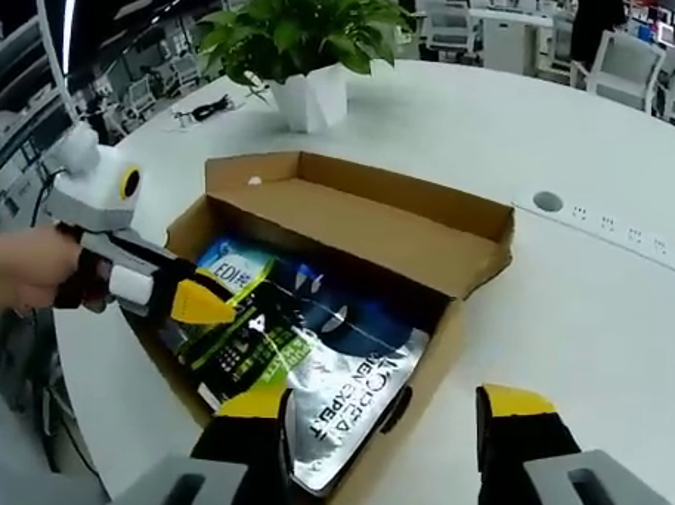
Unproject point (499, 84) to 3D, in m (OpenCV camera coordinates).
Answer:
(0.388, -0.424, 0.615)

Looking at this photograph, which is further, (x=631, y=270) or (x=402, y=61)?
(x=402, y=61)

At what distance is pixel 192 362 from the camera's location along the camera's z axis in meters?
0.22

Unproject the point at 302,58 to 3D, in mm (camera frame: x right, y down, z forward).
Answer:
(-72, -327, 454)

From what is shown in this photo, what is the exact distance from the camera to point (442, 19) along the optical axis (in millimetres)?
2296

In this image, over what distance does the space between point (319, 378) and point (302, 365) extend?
0.02 metres

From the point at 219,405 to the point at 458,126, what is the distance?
21.26 inches

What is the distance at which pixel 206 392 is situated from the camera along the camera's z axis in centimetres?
19.6

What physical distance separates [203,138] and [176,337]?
25.50 inches

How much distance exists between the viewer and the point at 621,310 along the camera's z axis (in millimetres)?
206

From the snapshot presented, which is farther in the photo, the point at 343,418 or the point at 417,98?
the point at 417,98

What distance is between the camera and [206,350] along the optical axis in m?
0.22

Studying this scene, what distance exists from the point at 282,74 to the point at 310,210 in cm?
31.4

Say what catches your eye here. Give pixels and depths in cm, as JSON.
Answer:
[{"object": "shoe box", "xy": [353, 238], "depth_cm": 25.3}]

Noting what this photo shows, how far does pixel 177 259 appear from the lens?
0.26 meters

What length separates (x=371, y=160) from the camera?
1.536 ft

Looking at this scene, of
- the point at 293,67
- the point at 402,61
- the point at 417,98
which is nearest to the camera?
the point at 293,67

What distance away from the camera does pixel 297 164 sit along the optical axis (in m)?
0.43
